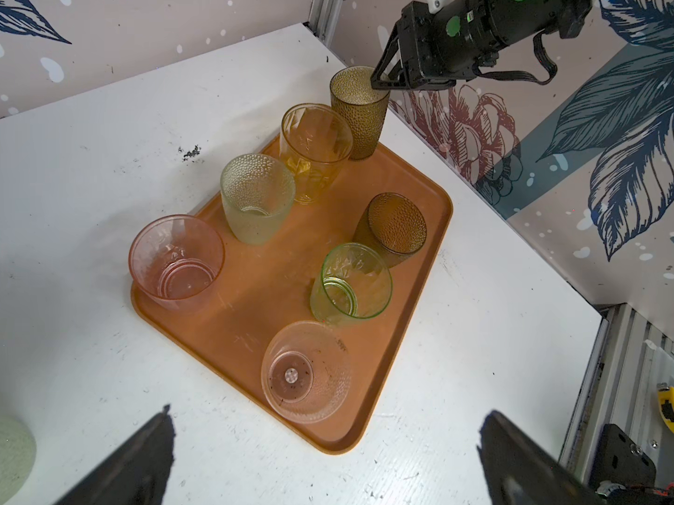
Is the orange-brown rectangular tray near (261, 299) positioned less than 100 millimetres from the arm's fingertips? No.
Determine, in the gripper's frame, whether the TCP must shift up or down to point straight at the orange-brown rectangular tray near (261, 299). Down.
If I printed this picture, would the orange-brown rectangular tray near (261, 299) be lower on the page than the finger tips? No.
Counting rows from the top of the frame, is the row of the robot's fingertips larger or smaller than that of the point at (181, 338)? Larger.
